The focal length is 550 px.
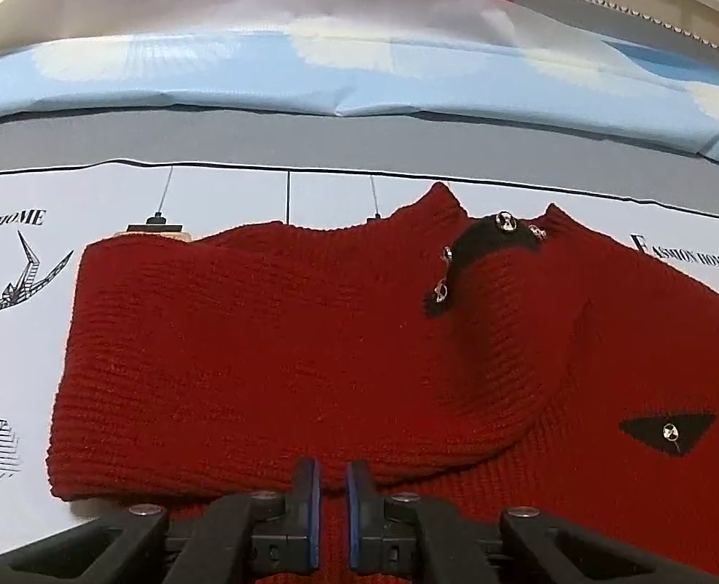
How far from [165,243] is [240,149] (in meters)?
0.17

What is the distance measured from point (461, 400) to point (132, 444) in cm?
16.6

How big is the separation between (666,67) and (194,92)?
0.79 meters

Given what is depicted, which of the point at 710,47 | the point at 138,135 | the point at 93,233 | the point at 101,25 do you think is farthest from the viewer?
the point at 710,47

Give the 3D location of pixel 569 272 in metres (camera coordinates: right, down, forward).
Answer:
(0.155, -0.017, 0.380)

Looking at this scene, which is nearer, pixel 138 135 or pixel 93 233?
pixel 93 233

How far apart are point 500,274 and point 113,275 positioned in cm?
22.6

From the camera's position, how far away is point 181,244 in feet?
1.07

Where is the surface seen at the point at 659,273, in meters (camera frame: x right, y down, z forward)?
(0.243, -0.020, 0.391)

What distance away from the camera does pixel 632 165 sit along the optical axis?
1.801 feet

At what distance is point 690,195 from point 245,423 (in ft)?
1.80

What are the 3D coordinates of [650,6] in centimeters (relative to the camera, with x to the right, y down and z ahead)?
(73.0, -73.1, 108.4)

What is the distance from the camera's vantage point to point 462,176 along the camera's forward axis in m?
0.48

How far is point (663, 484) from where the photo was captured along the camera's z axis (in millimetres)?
275

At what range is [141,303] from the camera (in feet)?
0.94

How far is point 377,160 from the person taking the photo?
47.7cm

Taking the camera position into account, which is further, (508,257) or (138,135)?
(138,135)

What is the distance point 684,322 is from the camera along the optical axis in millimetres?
362

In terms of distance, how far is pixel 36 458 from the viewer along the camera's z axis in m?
0.25

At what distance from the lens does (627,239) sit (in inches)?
17.85

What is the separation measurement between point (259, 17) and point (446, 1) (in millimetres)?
233

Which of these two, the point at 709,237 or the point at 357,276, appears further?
the point at 709,237

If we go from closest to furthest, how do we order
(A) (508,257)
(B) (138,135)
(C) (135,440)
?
(C) (135,440)
(A) (508,257)
(B) (138,135)
